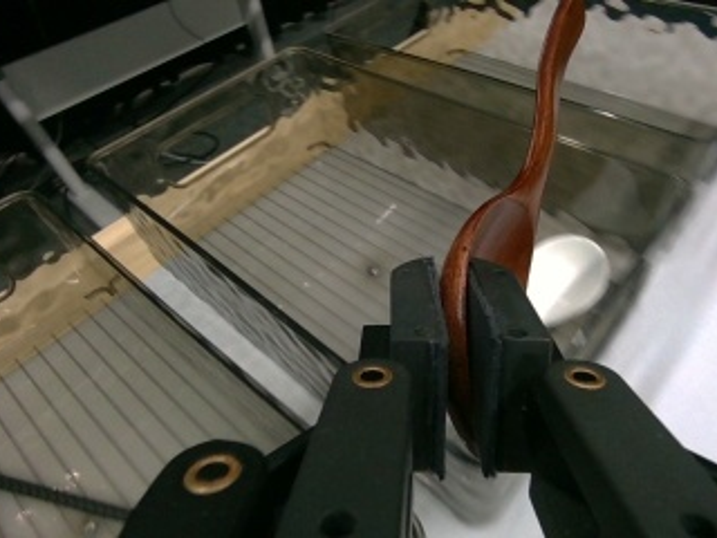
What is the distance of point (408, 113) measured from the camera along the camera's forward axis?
29.1cm

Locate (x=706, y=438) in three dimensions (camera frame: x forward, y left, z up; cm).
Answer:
(19.5, -15.0, -7.3)

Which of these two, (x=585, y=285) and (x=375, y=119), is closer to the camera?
(x=585, y=285)

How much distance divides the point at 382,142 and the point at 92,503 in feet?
0.835

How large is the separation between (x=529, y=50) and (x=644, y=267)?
0.912ft

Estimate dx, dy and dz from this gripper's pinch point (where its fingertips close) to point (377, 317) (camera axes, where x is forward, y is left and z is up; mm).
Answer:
(153, 10, -19)

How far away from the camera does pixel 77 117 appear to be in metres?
1.741

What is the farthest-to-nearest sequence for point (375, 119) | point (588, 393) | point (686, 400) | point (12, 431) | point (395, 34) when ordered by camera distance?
point (395, 34) > point (375, 119) > point (12, 431) > point (686, 400) > point (588, 393)

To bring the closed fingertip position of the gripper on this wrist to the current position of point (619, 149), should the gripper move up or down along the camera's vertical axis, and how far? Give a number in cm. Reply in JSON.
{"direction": "up", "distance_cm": 6.6}

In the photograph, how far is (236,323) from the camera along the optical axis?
26.5cm

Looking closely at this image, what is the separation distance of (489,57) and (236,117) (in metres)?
0.244

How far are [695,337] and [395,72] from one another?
22.3 centimetres

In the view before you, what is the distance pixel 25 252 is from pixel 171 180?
0.085m

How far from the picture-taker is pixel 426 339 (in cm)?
7.8

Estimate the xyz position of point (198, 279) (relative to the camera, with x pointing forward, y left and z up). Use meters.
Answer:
(0.256, 0.081, -0.005)

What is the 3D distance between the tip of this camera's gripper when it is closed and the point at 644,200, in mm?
156

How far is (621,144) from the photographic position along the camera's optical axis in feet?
0.735

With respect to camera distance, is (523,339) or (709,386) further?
(709,386)

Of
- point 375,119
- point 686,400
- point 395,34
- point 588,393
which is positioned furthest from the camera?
point 395,34

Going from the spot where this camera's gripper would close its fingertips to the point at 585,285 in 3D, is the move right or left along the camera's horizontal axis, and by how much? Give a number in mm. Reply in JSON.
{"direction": "right", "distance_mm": 93}

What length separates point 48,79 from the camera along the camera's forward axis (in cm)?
142.8

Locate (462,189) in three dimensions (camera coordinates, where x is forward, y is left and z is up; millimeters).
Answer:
(304, -66, 50)

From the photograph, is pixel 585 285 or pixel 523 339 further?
pixel 585 285

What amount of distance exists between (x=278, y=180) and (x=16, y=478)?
0.738 ft

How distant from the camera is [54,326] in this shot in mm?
295

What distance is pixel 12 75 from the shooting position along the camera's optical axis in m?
1.389

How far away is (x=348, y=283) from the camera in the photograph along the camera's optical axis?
28.5 centimetres
